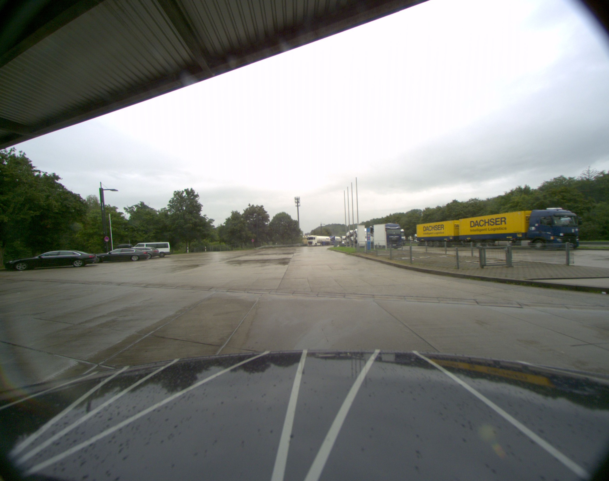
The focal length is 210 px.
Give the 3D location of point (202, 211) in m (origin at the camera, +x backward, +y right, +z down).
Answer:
(-46.02, -22.16, -6.85)

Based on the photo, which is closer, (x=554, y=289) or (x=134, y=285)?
(x=554, y=289)

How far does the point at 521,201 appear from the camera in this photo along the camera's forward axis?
36831mm

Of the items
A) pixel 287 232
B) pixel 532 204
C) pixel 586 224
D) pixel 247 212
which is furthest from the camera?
pixel 287 232

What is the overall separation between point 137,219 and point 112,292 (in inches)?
1533

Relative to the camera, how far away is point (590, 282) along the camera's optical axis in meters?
6.31

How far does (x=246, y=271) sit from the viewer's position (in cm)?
1239

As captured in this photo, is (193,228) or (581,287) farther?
(193,228)

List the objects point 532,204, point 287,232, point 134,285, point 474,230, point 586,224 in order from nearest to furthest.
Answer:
point 134,285 → point 474,230 → point 586,224 → point 532,204 → point 287,232

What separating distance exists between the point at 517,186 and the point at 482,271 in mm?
48019

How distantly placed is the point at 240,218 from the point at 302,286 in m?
55.1

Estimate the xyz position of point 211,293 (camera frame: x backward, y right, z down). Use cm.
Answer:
(-717, -317, 169)

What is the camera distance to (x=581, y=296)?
5.48 meters

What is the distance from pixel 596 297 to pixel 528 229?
73.9ft

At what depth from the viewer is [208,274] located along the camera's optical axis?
11727 mm

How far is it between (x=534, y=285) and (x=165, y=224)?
4769 cm

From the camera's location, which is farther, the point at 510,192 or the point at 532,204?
the point at 510,192

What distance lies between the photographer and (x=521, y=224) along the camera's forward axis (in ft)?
72.0

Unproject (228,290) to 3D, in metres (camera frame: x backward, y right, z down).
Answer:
(-7.55, -2.74, 1.67)

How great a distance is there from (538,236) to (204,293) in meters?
29.1

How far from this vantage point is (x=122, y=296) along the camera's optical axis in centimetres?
724

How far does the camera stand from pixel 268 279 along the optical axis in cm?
928

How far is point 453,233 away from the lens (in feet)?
99.8
